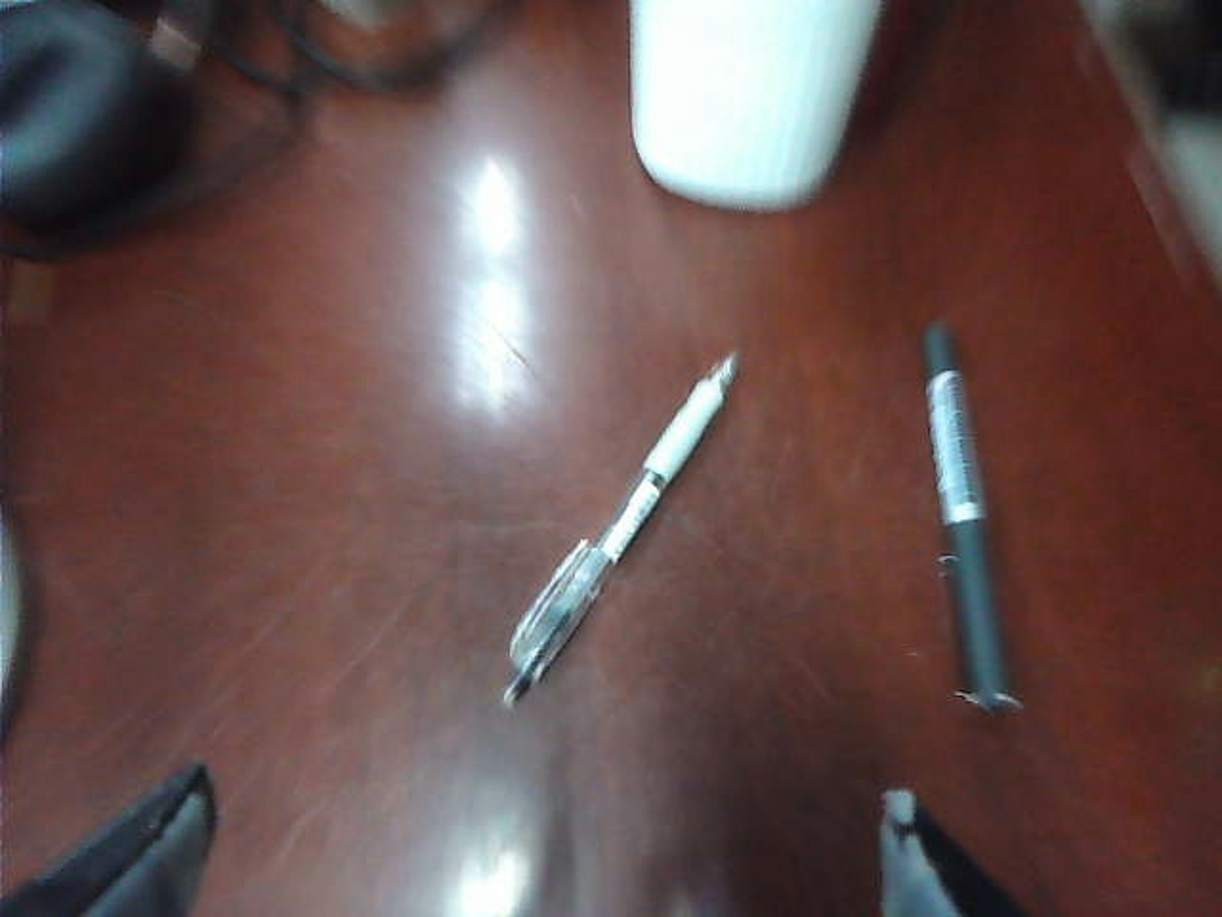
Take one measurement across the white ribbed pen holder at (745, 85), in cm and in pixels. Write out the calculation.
Real size ~ 8.8 cm
Opposite edges: (632, 105), (850, 105)
Apparent size = 850 - 632 = 218 px
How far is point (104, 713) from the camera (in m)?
0.274
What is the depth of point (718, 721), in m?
0.265
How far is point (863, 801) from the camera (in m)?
0.254
